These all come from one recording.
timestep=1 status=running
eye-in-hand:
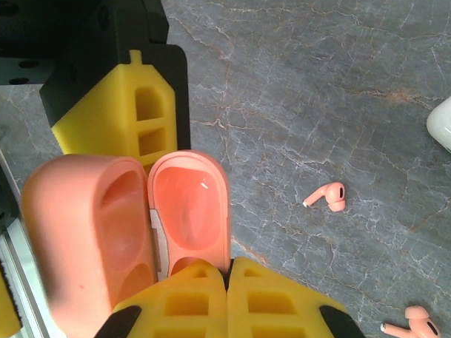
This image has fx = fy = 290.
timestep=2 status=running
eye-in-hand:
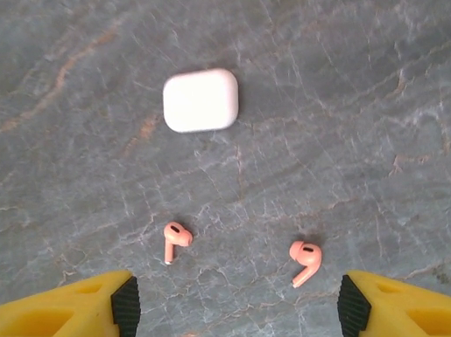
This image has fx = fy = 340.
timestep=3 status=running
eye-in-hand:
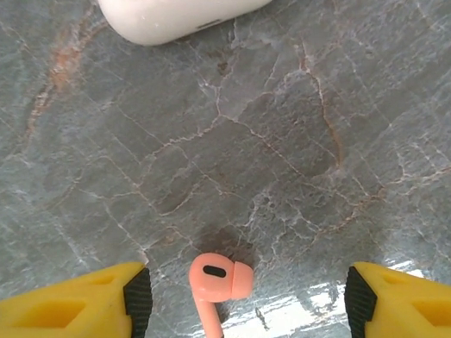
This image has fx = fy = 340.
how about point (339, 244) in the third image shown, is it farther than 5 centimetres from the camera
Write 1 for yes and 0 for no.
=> 1
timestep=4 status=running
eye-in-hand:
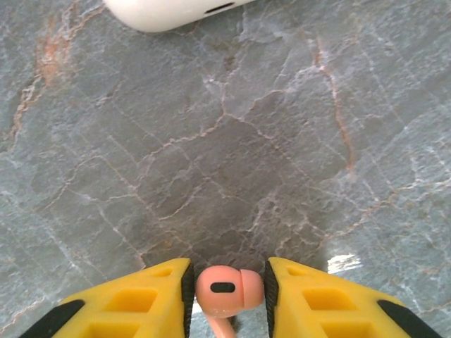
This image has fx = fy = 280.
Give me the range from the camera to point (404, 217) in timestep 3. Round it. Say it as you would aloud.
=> eleven centimetres
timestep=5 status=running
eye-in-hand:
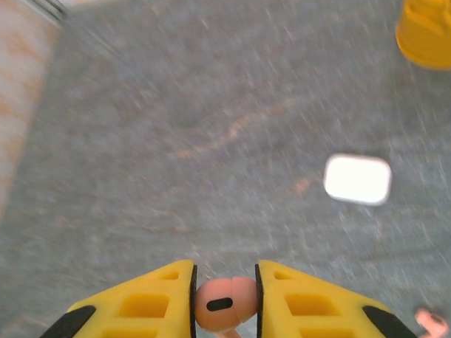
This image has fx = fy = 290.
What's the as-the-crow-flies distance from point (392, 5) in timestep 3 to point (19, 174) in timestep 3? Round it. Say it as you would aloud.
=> fourteen centimetres
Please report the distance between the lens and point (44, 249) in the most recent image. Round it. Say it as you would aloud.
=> forty-six centimetres
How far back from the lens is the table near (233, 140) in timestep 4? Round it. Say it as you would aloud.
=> nine centimetres
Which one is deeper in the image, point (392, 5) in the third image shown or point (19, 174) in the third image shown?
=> point (19, 174) in the third image shown
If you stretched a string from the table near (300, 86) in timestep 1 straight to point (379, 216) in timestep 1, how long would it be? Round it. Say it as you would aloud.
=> twelve centimetres
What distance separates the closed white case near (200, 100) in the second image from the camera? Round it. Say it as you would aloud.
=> twenty-five centimetres
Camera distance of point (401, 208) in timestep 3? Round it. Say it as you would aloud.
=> eleven centimetres
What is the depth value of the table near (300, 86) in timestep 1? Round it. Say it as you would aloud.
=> twenty-five centimetres
